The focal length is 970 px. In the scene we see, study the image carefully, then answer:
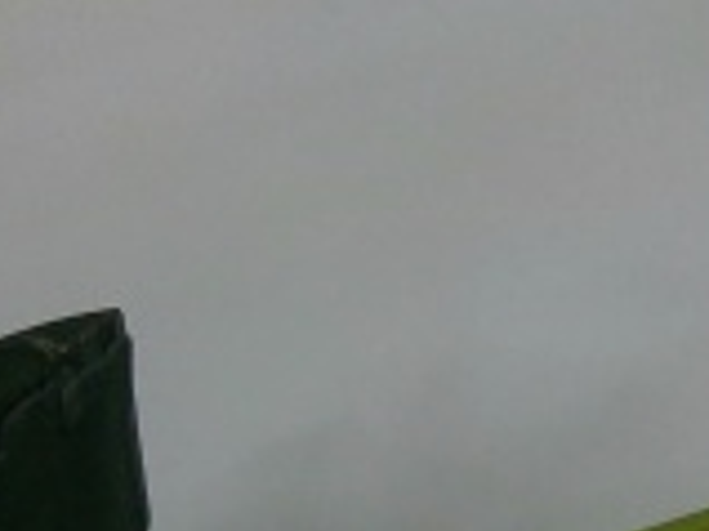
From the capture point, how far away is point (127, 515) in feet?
0.28

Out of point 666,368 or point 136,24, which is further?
point 136,24

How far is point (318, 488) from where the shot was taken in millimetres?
194

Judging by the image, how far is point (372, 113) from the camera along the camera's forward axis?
0.27 metres

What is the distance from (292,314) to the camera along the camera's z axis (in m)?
0.22

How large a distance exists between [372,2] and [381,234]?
9.4 cm

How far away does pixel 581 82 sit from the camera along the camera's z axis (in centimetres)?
26.9

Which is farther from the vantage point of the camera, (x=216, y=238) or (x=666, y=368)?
(x=216, y=238)

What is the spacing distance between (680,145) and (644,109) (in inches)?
0.63

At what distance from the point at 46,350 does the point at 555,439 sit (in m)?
0.14

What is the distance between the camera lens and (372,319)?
22.0 centimetres

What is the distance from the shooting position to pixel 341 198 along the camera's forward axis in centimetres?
24.6

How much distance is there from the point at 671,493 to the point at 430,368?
0.06 m

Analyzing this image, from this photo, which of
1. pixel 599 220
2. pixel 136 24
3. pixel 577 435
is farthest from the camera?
pixel 136 24

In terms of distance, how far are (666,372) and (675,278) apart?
0.03 m

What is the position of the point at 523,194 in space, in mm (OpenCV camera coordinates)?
(43, -18, 242)

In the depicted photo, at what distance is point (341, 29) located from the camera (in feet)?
0.95

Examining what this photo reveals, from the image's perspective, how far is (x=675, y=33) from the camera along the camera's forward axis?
0.920 ft

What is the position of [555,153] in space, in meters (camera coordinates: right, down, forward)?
(0.053, -0.029, 0.251)

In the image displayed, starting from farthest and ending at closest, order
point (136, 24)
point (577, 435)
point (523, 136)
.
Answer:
point (136, 24) > point (523, 136) > point (577, 435)

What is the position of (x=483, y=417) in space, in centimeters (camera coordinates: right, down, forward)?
(2.7, 3.2, 20.2)

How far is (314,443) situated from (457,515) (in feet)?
0.11

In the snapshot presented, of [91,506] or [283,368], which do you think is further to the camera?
[283,368]
